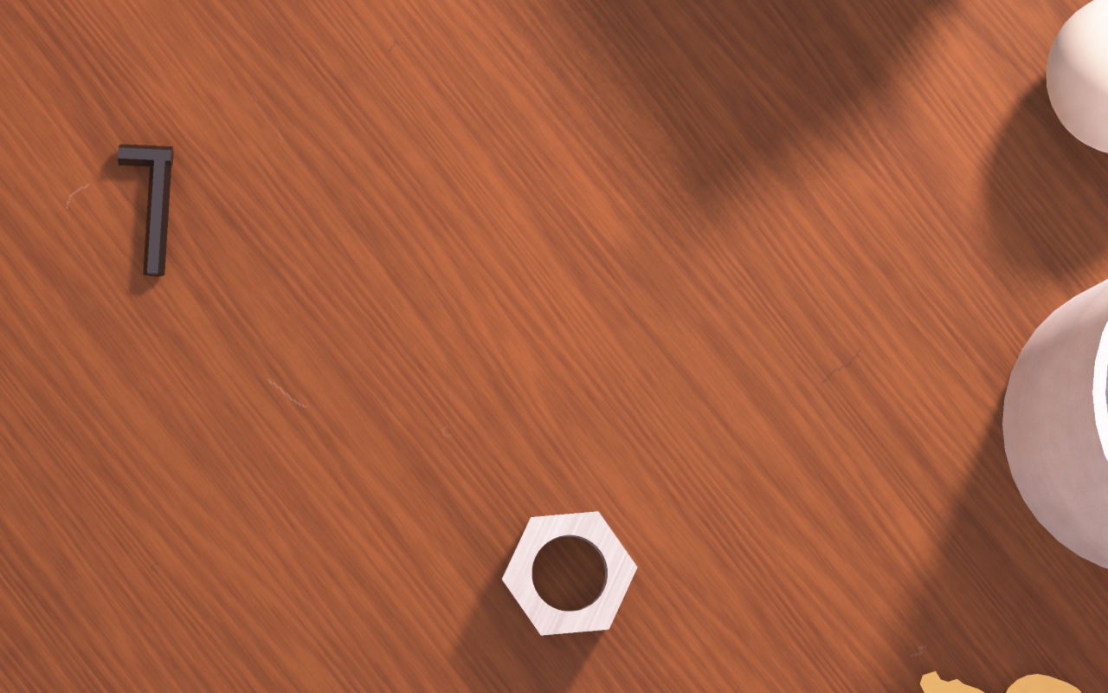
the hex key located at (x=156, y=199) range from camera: 66.5 centimeters
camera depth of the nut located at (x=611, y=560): 64.6 centimeters
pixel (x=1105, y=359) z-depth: 56.7 centimeters
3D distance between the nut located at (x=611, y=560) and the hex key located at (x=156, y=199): 16.2 centimeters
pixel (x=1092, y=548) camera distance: 64.1 centimeters
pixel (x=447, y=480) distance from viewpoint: 66.4 centimeters
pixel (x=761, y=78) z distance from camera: 67.8 centimeters
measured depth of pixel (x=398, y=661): 65.9 centimeters
